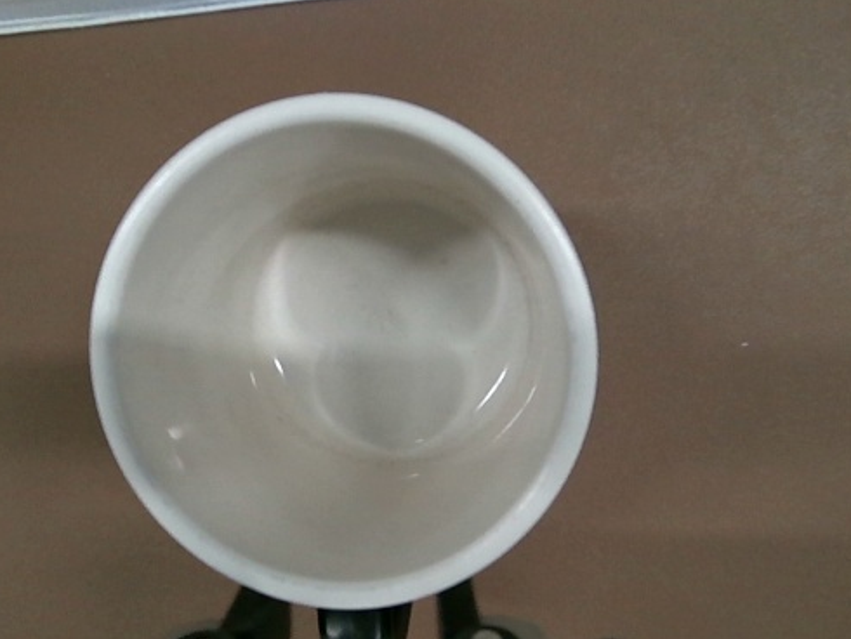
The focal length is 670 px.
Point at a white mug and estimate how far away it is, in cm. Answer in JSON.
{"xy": [346, 346], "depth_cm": 20.0}
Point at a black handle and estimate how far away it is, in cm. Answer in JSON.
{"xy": [369, 636], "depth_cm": 13.8}
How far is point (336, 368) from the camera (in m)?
0.200
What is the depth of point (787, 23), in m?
0.186
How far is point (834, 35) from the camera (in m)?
0.185
